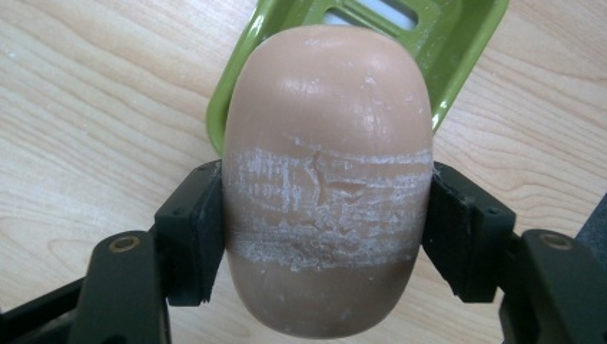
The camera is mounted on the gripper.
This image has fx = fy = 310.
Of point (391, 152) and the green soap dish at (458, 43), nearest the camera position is point (391, 152).
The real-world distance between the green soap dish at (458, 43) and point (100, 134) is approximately 7 inches.
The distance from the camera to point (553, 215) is 7 inches.
